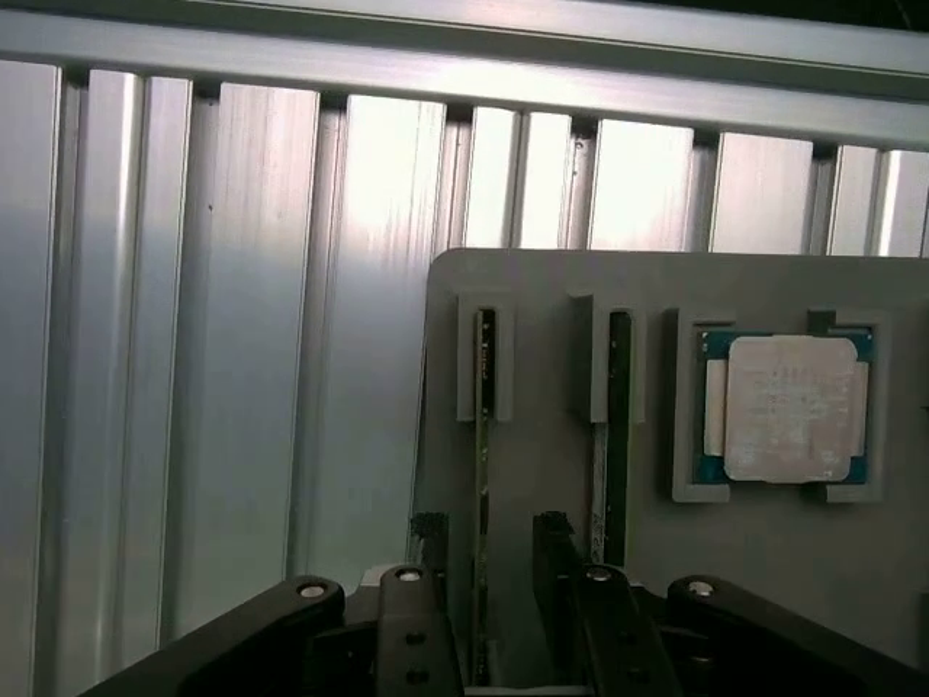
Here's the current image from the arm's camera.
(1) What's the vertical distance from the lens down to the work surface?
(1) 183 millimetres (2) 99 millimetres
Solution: (1) 183 millimetres
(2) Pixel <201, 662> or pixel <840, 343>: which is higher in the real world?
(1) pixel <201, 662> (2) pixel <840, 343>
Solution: (1) pixel <201, 662>
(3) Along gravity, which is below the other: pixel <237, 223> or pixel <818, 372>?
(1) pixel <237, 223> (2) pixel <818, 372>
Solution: (1) pixel <237, 223>
